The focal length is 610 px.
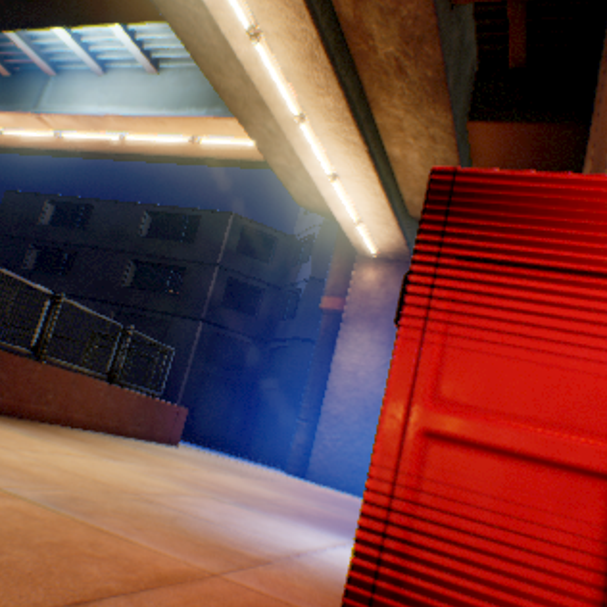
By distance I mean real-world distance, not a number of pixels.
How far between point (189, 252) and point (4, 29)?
65.7ft

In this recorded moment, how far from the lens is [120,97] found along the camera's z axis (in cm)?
1566

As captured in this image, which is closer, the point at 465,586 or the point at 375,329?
the point at 465,586

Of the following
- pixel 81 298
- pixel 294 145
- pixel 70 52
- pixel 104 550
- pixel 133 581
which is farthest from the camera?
pixel 81 298

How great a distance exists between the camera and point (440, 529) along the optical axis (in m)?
2.38

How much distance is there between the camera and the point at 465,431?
8.04 feet

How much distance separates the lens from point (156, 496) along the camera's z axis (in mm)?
5200

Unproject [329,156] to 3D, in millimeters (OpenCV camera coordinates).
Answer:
(453, -2909, 12004)

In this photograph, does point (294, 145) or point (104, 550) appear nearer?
point (104, 550)

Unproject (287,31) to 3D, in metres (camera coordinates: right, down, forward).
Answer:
(-0.26, -3.89, 8.56)

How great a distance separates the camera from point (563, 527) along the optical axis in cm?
227

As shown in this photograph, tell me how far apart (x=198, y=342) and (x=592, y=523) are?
29336 mm

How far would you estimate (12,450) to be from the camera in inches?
215

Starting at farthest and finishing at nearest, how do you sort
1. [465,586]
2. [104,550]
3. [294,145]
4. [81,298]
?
[81,298], [294,145], [104,550], [465,586]

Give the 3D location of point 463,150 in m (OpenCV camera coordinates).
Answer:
(3.20, -3.16, 12.78)

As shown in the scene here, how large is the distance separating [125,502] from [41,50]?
1556cm

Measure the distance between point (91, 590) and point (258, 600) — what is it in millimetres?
865

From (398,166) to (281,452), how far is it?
1783 centimetres

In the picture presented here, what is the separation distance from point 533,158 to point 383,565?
40.9ft

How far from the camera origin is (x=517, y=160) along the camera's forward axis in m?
13.5

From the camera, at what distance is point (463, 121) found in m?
12.2

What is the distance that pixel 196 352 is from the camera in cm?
3077

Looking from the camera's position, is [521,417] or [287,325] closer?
[521,417]
